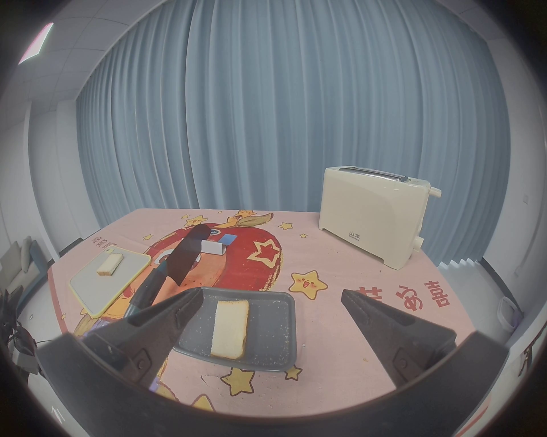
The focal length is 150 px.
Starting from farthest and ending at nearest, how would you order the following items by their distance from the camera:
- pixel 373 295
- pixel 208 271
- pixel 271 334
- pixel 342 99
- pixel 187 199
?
pixel 187 199
pixel 342 99
pixel 208 271
pixel 373 295
pixel 271 334

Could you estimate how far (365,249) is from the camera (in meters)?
0.271

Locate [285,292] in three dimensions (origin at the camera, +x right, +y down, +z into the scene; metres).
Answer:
(0.017, 0.107, 0.201)

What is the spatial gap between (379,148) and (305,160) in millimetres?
471

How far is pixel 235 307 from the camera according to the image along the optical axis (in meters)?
0.180

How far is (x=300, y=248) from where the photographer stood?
31.6 cm

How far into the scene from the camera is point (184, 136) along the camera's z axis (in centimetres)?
89.5

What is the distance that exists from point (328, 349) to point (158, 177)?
155.5 cm

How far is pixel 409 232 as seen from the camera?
195 millimetres

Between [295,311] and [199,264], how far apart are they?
0.682 feet

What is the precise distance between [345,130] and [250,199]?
0.750 meters

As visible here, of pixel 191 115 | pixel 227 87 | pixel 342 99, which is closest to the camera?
pixel 342 99

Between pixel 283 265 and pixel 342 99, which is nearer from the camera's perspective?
pixel 283 265

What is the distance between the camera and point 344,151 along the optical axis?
777mm

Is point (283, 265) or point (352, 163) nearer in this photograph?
point (283, 265)

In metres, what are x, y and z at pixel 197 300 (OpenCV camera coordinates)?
(-0.050, 0.054, 0.085)

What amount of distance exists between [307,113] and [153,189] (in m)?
1.464

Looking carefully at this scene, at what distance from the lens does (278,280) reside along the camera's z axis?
0.782 ft

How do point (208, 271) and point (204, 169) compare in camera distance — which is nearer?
point (208, 271)

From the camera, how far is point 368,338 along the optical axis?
0.062 meters

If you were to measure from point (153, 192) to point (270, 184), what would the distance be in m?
1.174

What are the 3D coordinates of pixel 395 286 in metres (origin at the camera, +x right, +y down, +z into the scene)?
(0.207, 0.114, 0.194)

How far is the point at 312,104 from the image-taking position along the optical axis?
69.8cm
